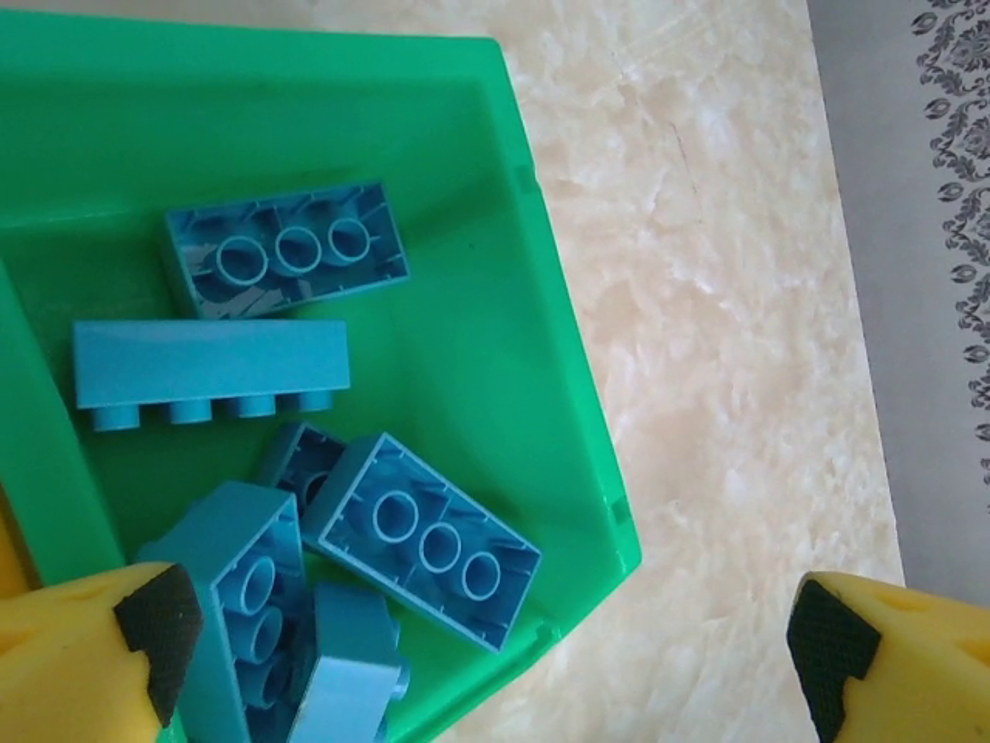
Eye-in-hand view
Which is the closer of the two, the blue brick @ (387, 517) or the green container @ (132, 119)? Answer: The green container.
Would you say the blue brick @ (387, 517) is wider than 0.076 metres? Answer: Nope.
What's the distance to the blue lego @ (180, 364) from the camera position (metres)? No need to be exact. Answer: About 0.14 metres.
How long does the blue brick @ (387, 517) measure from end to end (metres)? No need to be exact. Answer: About 0.07 metres.
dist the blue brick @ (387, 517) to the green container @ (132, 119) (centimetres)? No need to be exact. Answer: About 11 centimetres.
